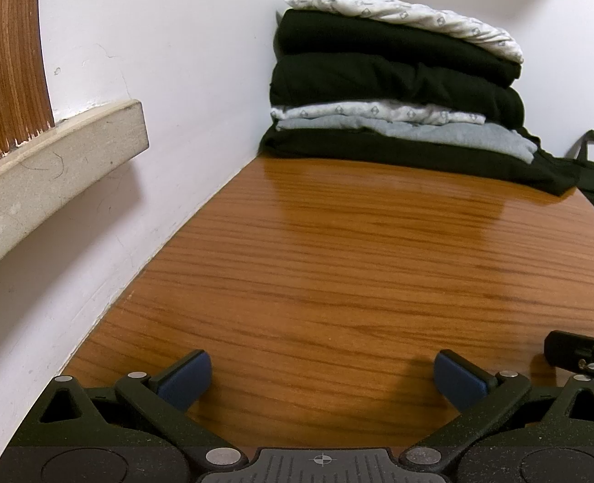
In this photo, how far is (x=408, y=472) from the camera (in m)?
0.053

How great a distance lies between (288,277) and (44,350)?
15.1 centimetres

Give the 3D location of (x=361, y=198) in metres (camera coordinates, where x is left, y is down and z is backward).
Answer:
(-0.056, -0.038, -0.302)

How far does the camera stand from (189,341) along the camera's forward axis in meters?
0.171

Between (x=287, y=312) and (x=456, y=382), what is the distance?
101 mm

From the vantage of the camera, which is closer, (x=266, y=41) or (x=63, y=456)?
(x=63, y=456)

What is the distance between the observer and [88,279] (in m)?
0.172

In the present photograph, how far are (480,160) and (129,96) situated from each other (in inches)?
13.96

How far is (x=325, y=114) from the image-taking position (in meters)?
0.420

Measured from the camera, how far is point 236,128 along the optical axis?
1.132 feet

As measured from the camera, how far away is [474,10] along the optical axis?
0.484m

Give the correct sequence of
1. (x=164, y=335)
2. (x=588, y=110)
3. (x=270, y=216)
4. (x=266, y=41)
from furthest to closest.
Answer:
(x=588, y=110) → (x=266, y=41) → (x=270, y=216) → (x=164, y=335)

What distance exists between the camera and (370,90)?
389 millimetres

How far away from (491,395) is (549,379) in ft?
0.340

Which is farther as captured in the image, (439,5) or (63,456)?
(439,5)

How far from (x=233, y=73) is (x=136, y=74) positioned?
15.1 cm

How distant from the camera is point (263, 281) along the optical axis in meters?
0.211

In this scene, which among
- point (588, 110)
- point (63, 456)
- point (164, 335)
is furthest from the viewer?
point (588, 110)

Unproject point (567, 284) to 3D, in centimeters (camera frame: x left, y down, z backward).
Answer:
(-19.9, 2.7, -19.7)

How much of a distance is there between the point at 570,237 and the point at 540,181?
0.108 m

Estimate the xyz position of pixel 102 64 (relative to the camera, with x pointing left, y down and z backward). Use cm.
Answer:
(11.2, -10.3, -15.5)

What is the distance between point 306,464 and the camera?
59 millimetres

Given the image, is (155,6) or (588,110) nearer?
(155,6)
